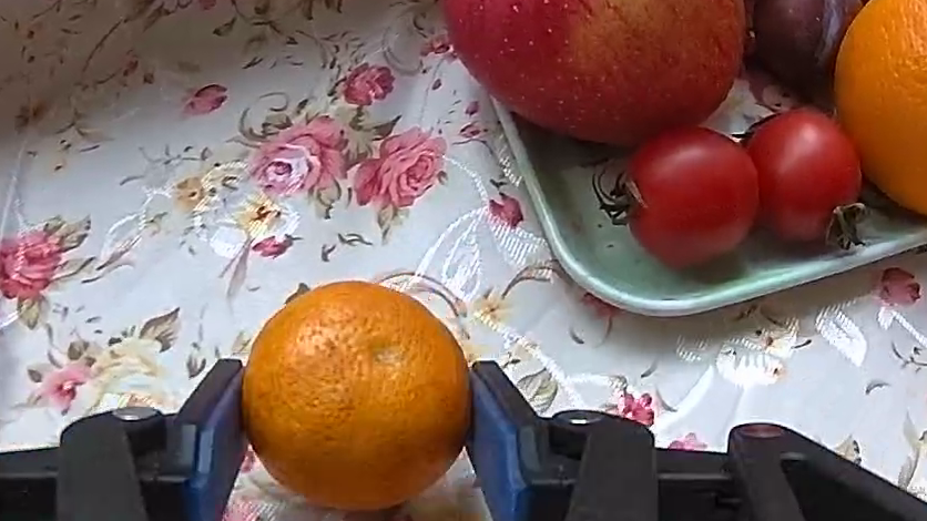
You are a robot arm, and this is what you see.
To correct an aim that landed on the apple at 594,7 when the small orange at 354,387 was the target, which way in the image should it move, left or right? -> left
Would a computed width ratio of the apple over the small orange at 354,387 above one be a mistake? -> no
Sorting the plum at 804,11 and the small orange at 354,387 by pixel row counted from the top, smallest first, which ends up first in the list: the small orange at 354,387 or the plum? -> the plum
If the camera had to dodge the plum, which way should it dodge, right or left? -> left
Which side of the plum do I nudge, left or right, so it ends up farther from the middle of the image? -> left
Set down on a tray, which would leave less free space on it, the small orange at 354,387 or the apple? -> the apple
